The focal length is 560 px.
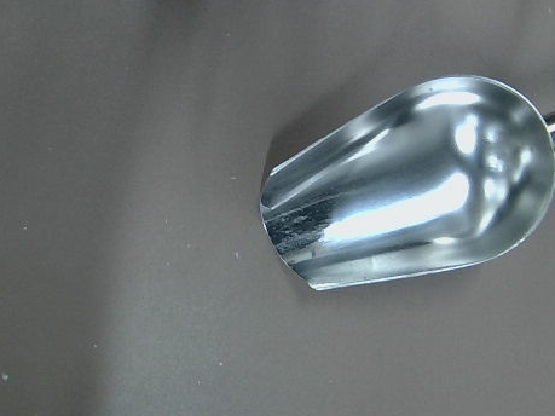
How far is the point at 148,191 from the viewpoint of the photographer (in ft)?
0.985

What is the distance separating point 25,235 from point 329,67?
18.7 centimetres

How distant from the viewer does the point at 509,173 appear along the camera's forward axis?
0.293 m

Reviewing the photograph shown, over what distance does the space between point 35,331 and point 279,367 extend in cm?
13.7

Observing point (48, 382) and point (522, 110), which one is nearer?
point (522, 110)

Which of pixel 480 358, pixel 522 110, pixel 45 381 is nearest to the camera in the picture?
pixel 522 110

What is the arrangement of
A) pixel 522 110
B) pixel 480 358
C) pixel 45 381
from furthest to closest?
pixel 480 358, pixel 45 381, pixel 522 110

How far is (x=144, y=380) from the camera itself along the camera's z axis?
315 millimetres

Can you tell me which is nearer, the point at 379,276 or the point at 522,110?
the point at 522,110

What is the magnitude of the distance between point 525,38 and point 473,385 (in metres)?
0.203

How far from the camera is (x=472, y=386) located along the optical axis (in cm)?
34.3

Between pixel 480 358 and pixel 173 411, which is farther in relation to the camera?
pixel 480 358

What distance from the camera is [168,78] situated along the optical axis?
0.292m

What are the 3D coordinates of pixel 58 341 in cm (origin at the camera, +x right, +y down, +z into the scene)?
(-12.0, 7.3, 30.6)

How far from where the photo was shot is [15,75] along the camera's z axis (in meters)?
0.282

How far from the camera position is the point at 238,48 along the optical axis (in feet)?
0.968

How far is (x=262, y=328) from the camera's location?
1.051 feet

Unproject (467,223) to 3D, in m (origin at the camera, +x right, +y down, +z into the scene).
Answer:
(0.100, 0.008, 0.301)

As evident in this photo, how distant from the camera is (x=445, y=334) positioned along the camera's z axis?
13.21 inches

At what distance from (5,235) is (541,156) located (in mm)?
281

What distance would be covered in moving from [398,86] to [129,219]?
0.540 feet

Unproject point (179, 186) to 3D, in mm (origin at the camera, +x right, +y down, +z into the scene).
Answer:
(-53, -12, 302)

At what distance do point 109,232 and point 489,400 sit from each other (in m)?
0.244
